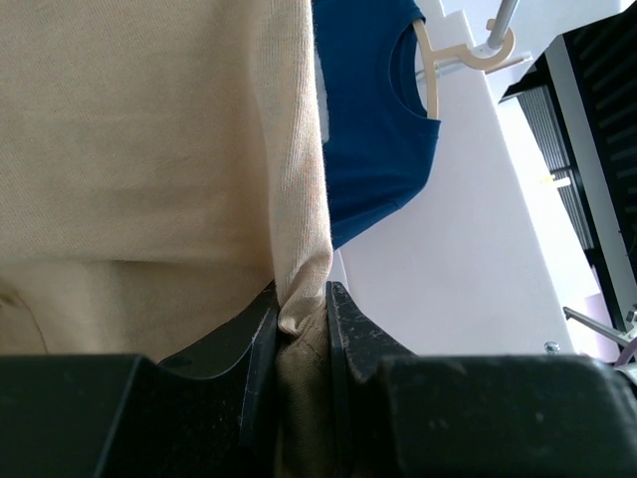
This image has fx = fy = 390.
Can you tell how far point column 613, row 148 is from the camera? approx. 3.164 metres
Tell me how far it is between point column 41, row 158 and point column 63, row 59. approx. 0.036 metres
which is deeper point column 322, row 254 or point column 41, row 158 point column 41, row 158
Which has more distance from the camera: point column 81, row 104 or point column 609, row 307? point column 609, row 307
